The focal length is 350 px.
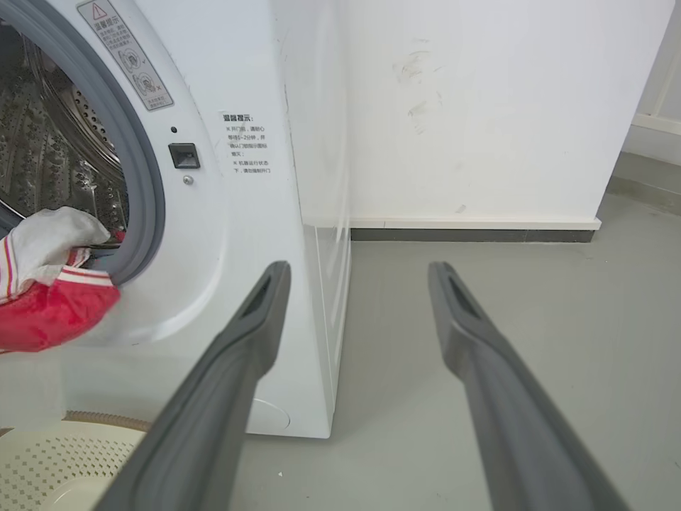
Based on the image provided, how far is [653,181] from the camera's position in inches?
43.31

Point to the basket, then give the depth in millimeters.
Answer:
(29,461), 483 millimeters

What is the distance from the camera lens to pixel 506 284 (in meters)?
0.834

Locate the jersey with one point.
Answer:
(8, 311)

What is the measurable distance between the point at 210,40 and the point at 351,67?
606 mm

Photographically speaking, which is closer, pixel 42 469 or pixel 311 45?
pixel 311 45

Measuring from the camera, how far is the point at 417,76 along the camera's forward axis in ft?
2.478

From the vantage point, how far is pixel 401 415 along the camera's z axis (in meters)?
0.597

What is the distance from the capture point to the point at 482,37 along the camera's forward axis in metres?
0.697

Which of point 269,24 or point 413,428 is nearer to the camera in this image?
point 269,24

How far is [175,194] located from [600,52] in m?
0.865

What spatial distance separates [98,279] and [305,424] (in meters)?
0.337

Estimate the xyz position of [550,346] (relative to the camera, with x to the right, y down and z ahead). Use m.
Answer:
(0.422, 0.184, 0.684)

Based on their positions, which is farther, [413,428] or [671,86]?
[671,86]

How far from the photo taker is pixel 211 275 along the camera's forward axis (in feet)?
1.209

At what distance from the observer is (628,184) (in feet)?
3.686

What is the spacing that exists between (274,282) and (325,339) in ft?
1.269

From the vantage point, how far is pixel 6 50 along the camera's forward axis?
53.0 centimetres

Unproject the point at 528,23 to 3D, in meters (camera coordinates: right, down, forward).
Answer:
(0.379, -0.469, 0.672)
